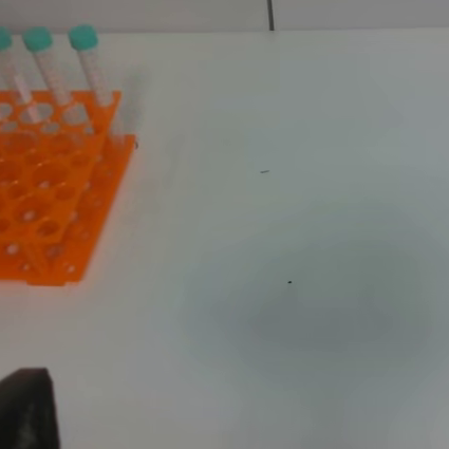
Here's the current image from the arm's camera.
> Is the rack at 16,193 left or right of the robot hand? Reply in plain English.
The rack at 16,193 is positioned to the gripper's left.
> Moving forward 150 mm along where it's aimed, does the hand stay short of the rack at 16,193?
yes
